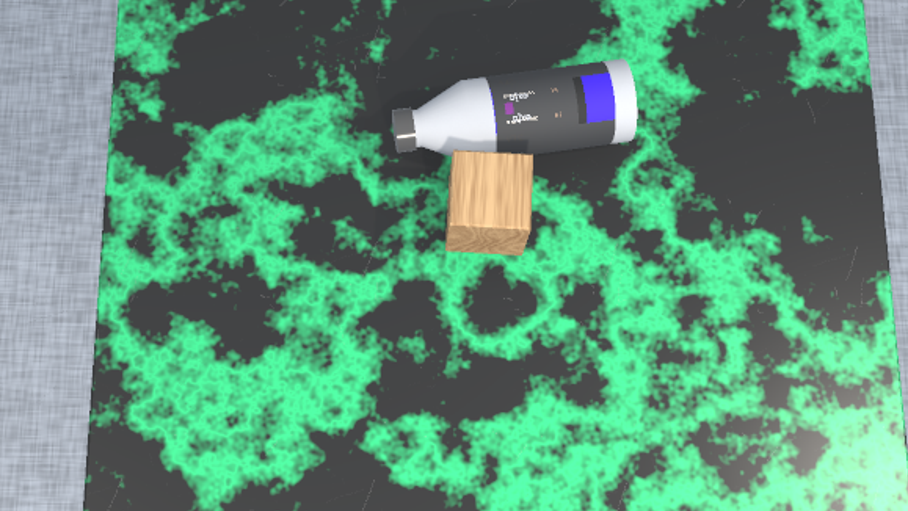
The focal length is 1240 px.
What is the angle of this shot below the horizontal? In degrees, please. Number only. 70
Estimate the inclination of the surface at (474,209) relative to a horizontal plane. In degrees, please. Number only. 0
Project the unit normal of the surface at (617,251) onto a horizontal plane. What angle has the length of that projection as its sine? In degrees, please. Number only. 0
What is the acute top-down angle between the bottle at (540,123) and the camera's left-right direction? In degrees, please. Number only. 9
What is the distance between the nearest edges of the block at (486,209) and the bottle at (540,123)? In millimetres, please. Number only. 4
